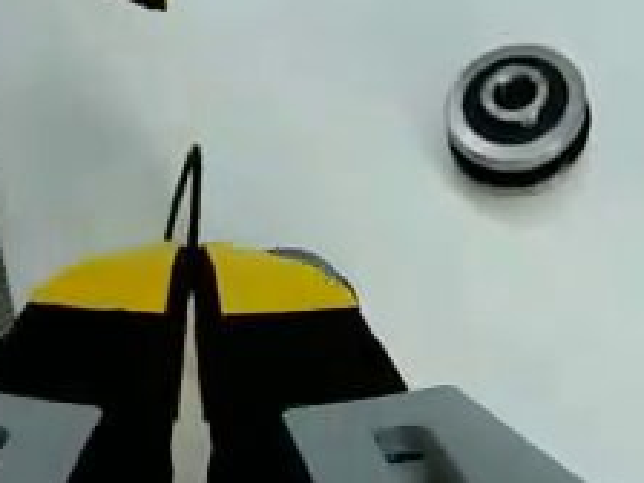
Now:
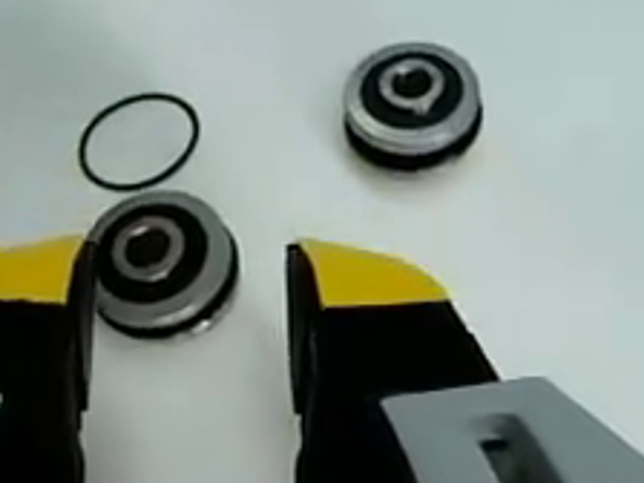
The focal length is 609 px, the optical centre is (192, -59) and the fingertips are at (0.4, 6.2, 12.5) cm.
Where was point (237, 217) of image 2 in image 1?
[346, 261]
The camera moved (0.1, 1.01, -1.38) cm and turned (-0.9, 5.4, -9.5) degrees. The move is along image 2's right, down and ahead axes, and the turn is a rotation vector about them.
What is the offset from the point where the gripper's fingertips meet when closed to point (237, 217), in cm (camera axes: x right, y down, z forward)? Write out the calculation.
In image 1: (346, 261)
Lens distortion: too large to triangulate
Depth by eye ≈ 16.7 cm
Right of the camera ≈ 1.3 cm
Down from the camera ≈ 8.2 cm
Offset = (right, down, depth) - fingertips = (1.3, 8.2, 16.7) - (0.4, 6.2, 12.5) = (0.9, 2.0, 4.2) cm
Between the fingers? no
